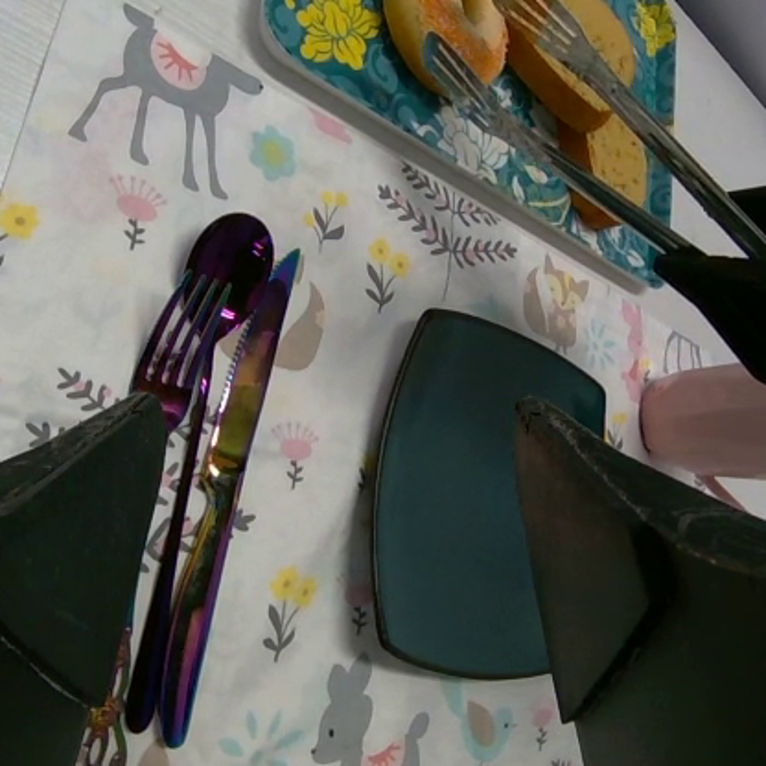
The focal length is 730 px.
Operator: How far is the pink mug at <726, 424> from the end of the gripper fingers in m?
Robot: 0.408
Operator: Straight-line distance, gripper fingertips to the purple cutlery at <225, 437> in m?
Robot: 0.171
